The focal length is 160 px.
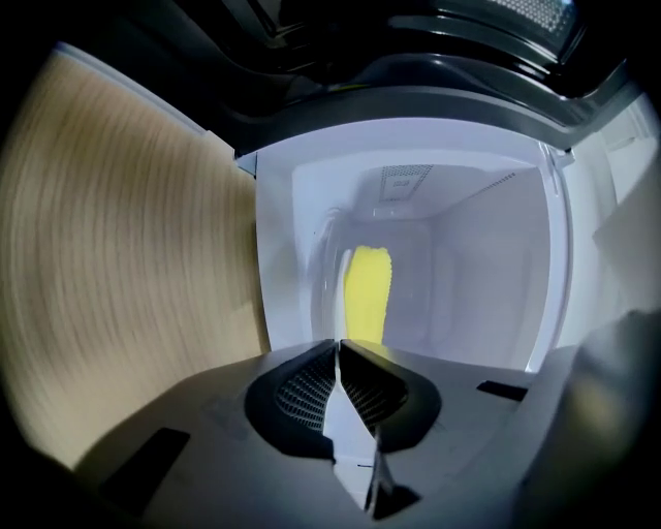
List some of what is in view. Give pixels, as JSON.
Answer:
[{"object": "yellow corn", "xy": [368, 294]}]

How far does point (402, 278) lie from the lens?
30.2 centimetres

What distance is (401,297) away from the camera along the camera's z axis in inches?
12.10

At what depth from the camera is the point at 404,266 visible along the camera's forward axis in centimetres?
29.8

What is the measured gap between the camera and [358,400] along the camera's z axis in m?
0.08

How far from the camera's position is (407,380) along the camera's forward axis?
5.3 cm
